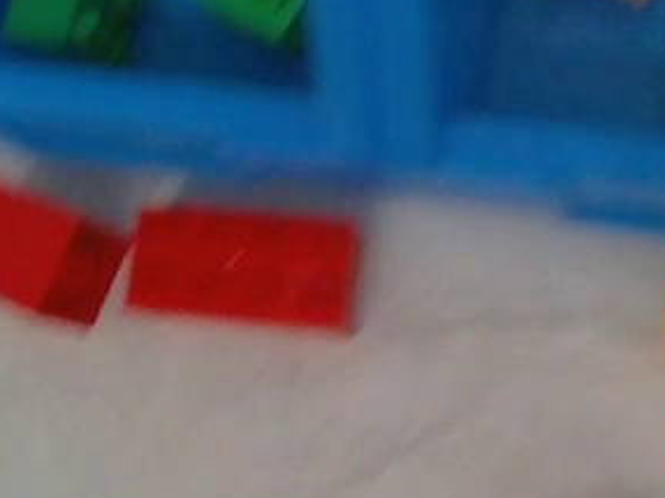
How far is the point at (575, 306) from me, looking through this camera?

25.3 centimeters

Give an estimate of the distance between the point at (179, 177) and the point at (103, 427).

8.0 centimeters

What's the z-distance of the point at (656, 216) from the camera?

21.8 centimeters

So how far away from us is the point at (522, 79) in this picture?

26.5 centimeters

